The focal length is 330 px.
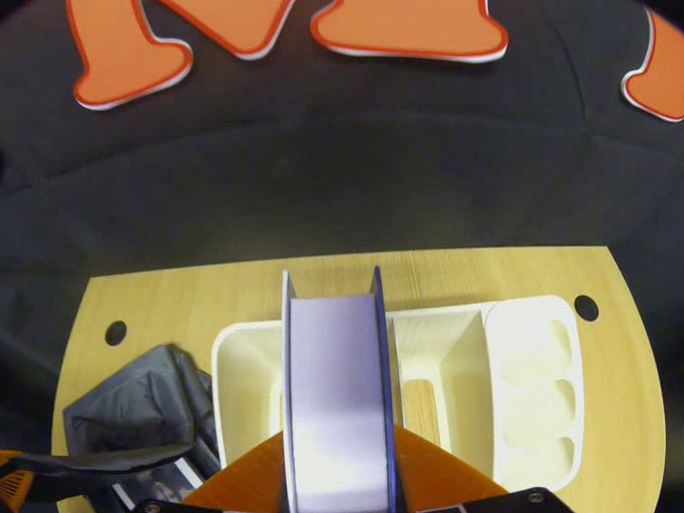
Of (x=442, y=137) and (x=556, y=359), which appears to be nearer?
(x=556, y=359)

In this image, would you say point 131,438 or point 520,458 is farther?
point 131,438

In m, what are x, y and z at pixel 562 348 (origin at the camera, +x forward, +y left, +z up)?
(0.239, -0.210, -0.089)

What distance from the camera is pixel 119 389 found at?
0.357m

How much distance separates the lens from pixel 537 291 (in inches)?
18.13

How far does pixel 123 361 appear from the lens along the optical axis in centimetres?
43.4

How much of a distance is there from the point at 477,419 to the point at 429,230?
30.8 centimetres

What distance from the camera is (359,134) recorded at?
0.289 meters

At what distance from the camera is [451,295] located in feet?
1.556

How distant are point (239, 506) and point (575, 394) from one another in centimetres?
29.7

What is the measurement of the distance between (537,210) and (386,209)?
224 mm

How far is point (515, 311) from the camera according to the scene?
25.9 cm

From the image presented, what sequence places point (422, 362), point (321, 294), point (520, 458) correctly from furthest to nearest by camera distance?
point (321, 294), point (422, 362), point (520, 458)

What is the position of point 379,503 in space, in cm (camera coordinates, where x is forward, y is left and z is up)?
(7.2, -1.3, -8.7)

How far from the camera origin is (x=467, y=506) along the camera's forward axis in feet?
0.181

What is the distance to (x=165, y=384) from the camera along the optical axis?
14.21 inches

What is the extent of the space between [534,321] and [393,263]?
289mm

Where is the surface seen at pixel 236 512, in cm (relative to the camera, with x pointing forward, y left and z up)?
(5.5, 2.8, -7.5)

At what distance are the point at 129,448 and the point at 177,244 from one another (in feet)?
1.188

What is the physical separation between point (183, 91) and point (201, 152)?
8.7cm

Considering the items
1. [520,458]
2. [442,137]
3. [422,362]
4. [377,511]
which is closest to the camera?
[377,511]

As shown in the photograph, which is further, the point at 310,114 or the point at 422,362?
the point at 422,362

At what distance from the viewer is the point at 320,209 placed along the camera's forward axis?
0.413 meters
